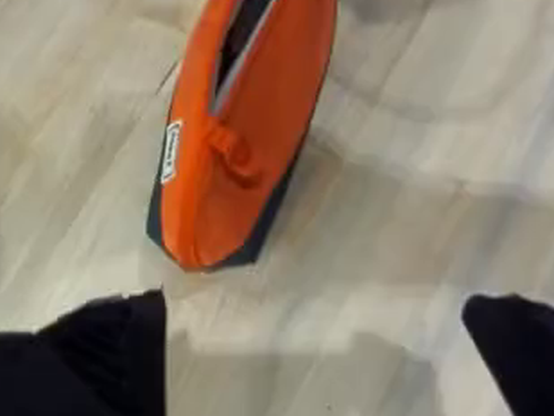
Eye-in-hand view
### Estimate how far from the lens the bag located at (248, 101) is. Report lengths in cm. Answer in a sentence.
The camera sees the bag located at (248, 101) at a depth of 37 cm.

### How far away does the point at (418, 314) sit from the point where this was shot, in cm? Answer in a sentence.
The estimated depth of the point at (418, 314) from the camera is 43 cm.

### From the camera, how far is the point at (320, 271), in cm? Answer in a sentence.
Relative to the camera, the point at (320, 271) sits at a depth of 43 cm.

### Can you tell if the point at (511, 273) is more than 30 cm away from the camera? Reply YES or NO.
YES

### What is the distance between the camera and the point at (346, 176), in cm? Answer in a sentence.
The point at (346, 176) sits 45 cm from the camera.

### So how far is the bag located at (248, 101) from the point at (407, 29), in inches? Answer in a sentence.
The 3D distance between the bag located at (248, 101) and the point at (407, 29) comes to 7 in.

